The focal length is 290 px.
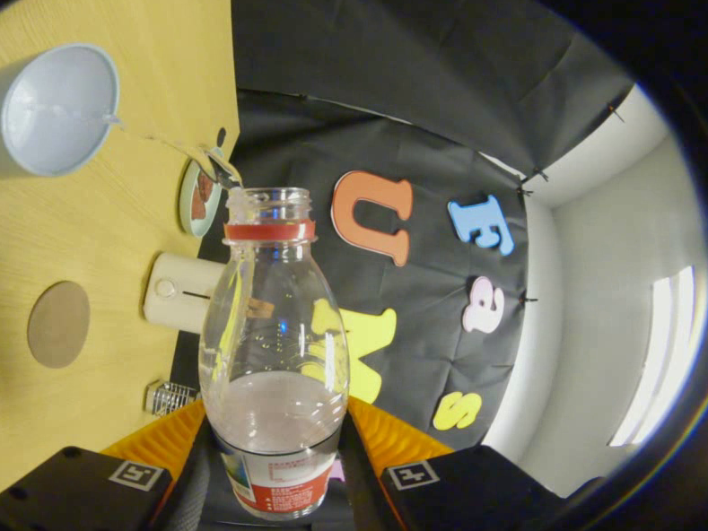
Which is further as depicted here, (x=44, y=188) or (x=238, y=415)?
(x=44, y=188)

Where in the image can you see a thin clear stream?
(160, 139)

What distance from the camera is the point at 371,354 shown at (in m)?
0.887

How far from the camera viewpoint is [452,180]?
116.3cm

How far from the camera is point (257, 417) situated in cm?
8.5

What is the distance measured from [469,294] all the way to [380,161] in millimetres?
660

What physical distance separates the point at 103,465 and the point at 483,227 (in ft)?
4.423

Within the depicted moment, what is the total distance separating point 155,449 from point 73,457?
33mm

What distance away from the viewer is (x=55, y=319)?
15.4 cm

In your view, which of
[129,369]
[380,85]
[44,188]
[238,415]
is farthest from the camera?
[380,85]

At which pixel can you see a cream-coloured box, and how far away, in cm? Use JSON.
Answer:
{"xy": [178, 291], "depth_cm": 36.1}

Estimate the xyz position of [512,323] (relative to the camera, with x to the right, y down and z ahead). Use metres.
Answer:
(0.768, 0.285, 1.214)

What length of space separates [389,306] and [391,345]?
146mm

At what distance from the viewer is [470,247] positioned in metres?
1.137

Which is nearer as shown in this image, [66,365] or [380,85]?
[66,365]

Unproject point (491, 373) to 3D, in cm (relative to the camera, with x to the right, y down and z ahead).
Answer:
(64.7, 51.9, 112.8)

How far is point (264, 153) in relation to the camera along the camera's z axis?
2.773ft

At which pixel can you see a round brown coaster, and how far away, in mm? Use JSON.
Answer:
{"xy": [58, 324], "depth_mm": 159}

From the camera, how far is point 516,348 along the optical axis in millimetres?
1218

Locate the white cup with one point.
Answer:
[39,112]

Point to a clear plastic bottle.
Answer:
[272, 341]

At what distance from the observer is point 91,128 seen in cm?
7.8
